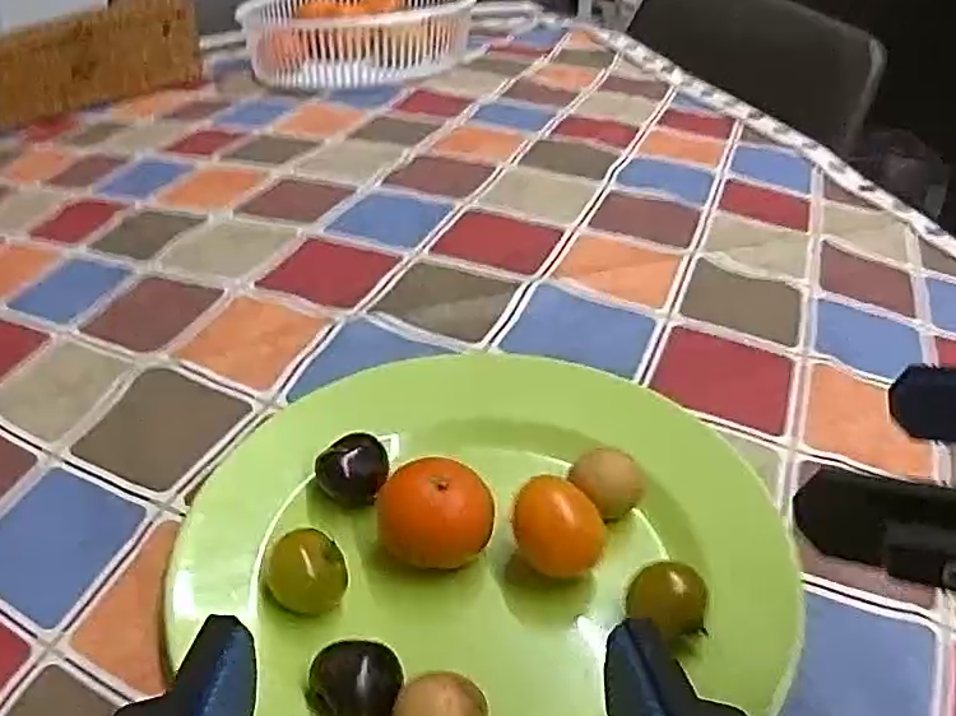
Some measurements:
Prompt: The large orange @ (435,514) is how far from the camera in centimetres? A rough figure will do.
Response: 26 cm

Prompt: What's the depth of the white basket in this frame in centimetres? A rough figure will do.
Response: 72 cm

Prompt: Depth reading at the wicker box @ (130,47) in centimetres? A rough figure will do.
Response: 73 cm

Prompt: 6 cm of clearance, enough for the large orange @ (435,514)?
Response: yep

